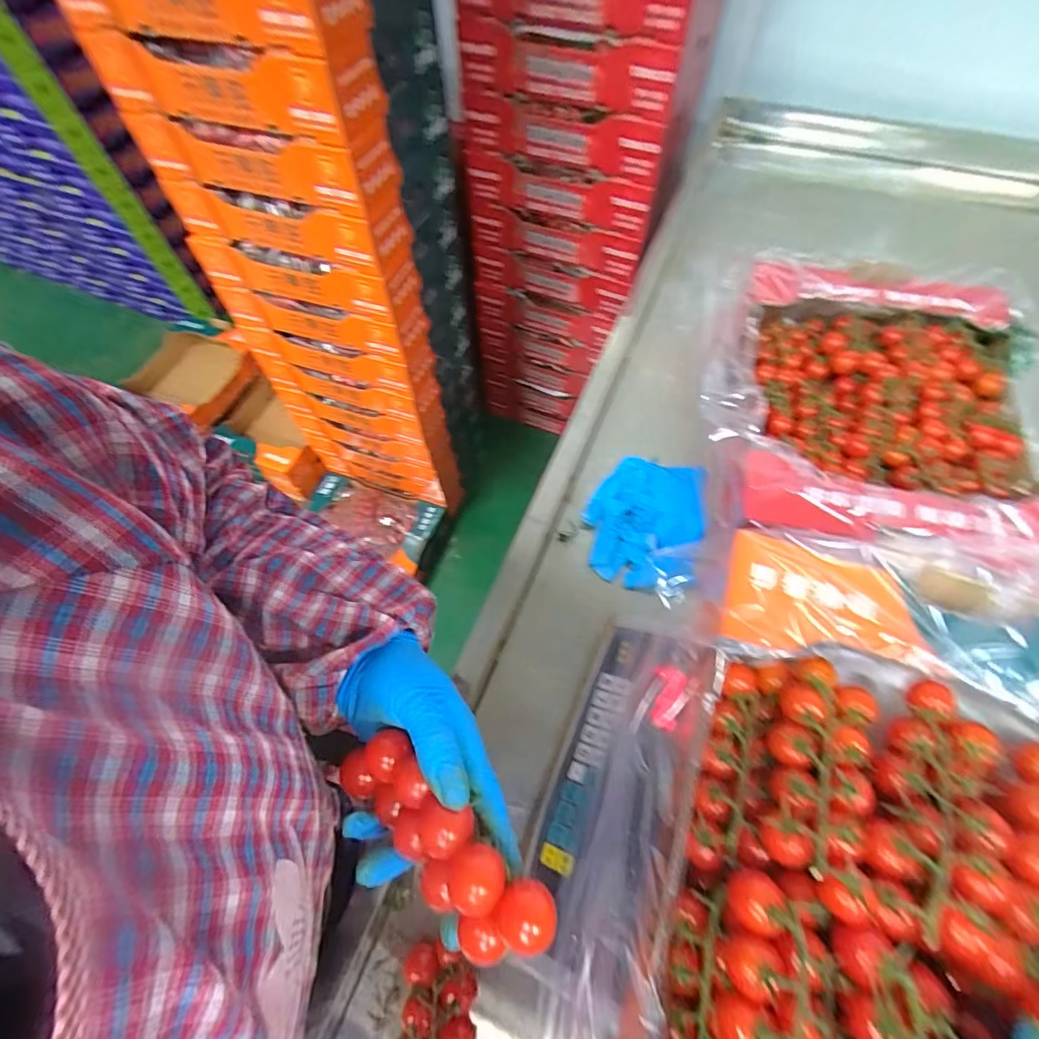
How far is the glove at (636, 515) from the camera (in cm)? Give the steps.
Edges: (640, 457), (640, 590)
Actual size ≈ 15.2 cm
Apparent size = 590 - 457 = 133 px
Focal length ≈ 510 px
Distance from the camera = focal length · actual size / apparent size = 510 · 15.2 / 133 = 58.3 cm
